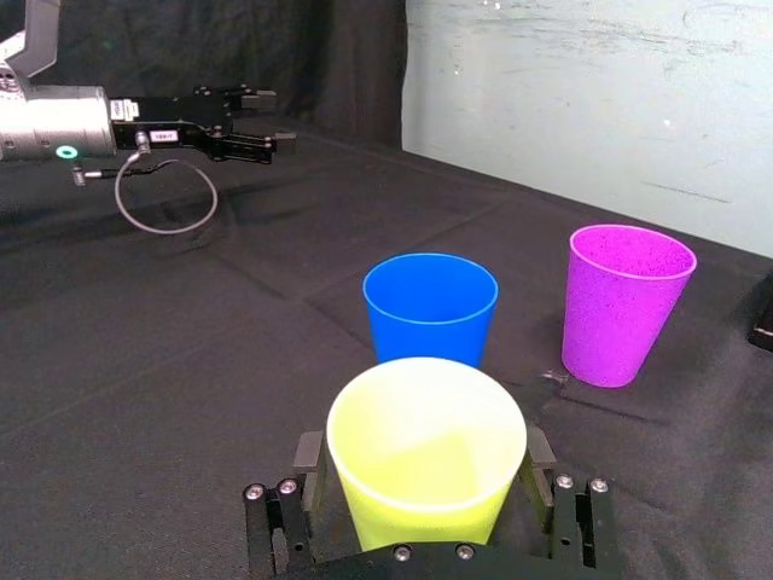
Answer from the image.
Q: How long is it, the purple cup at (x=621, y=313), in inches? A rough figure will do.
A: Approximately 4 inches.
